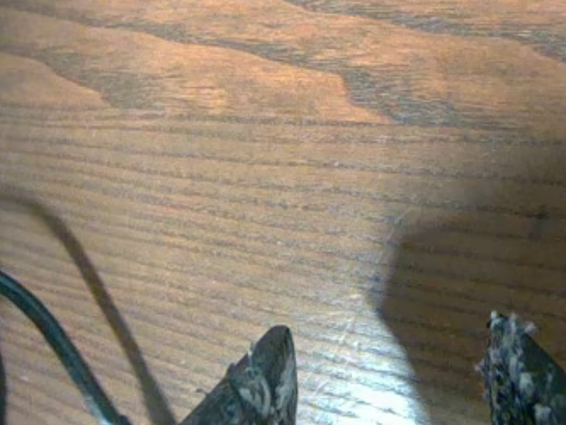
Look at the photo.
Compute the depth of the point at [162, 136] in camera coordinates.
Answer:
Along the camera's viewing axis, the point at [162, 136] is 16.0 cm out.
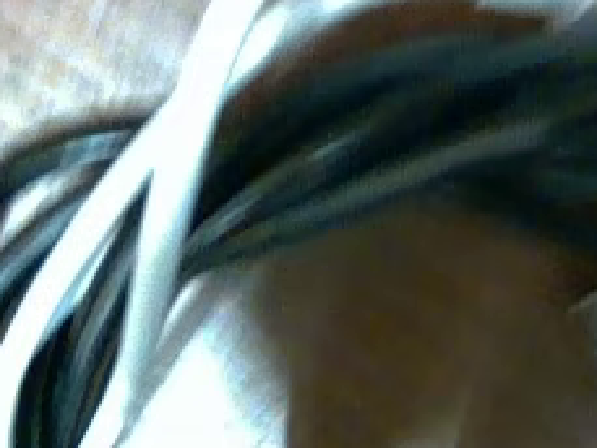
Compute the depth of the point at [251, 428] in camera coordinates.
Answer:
Along the camera's viewing axis, the point at [251, 428] is 9.8 cm out.
